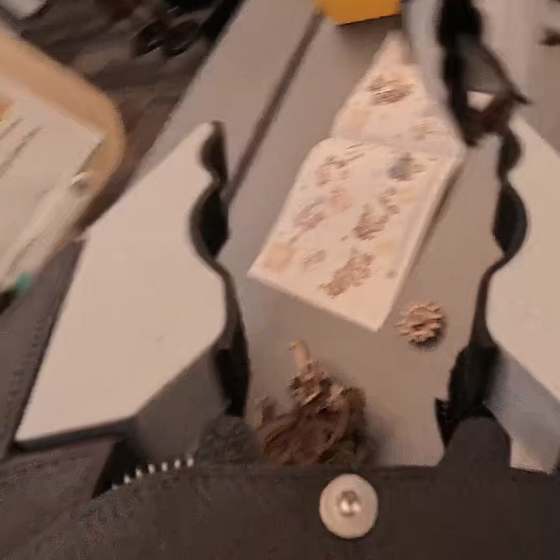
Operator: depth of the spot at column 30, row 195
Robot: Around 382 millimetres
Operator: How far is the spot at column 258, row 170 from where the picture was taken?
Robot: Around 508 millimetres
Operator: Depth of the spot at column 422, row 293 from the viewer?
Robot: Around 353 millimetres
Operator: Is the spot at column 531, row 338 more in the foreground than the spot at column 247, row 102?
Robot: Yes
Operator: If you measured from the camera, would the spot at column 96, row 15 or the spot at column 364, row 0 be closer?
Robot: The spot at column 364, row 0
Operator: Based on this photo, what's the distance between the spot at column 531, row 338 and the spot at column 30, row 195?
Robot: Around 383 millimetres
